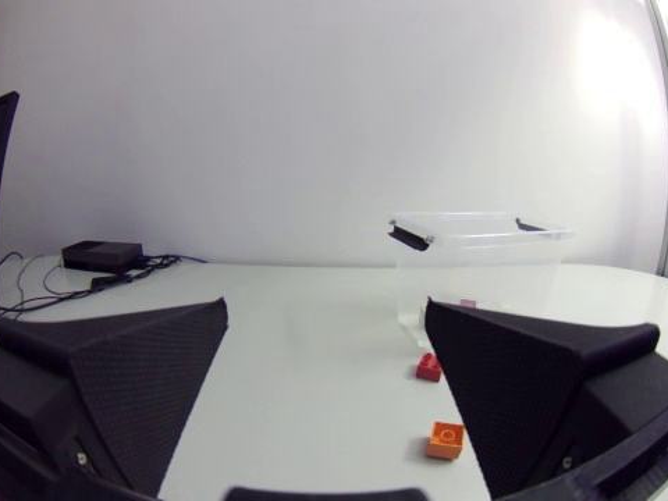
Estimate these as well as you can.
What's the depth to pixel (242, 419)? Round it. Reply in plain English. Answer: The camera is separated from pixel (242, 419) by 29 centimeters.
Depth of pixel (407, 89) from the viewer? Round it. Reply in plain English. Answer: Pixel (407, 89) sits 70 centimeters from the camera.
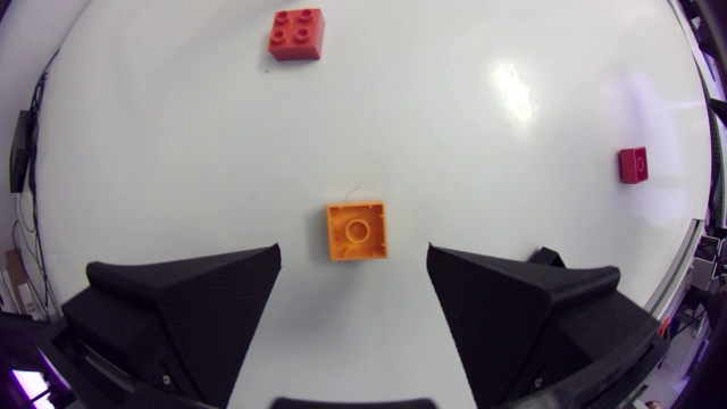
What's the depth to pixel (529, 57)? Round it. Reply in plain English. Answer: The camera is separated from pixel (529, 57) by 14 centimeters.
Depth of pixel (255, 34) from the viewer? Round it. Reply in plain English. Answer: Pixel (255, 34) sits 16 centimeters from the camera.
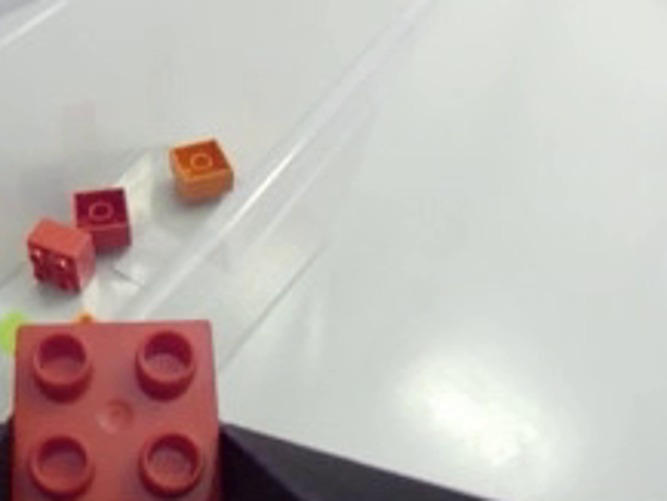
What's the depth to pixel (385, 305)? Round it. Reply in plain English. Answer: The camera is separated from pixel (385, 305) by 41 centimeters.
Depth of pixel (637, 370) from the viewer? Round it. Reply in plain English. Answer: Pixel (637, 370) sits 41 centimeters from the camera.
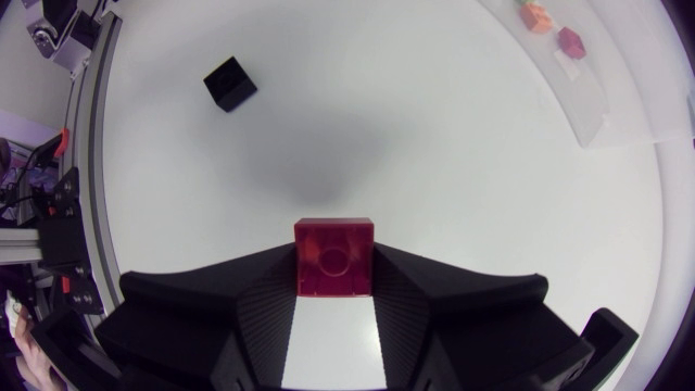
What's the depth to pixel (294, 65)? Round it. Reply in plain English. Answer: The camera is separated from pixel (294, 65) by 18 centimeters.
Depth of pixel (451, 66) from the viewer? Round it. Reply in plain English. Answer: Pixel (451, 66) sits 18 centimeters from the camera.
